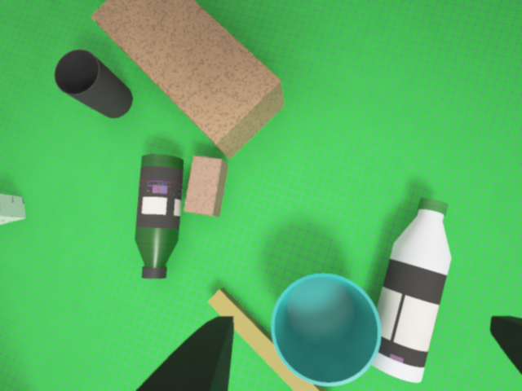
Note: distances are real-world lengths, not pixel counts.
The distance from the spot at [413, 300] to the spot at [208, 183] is 26.1 centimeters.
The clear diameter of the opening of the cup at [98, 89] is 5.5 centimeters.
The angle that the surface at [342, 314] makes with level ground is 0 deg.
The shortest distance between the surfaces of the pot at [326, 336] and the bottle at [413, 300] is 1.2 centimeters.
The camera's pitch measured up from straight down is 10 deg.
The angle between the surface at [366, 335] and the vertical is 6 deg.
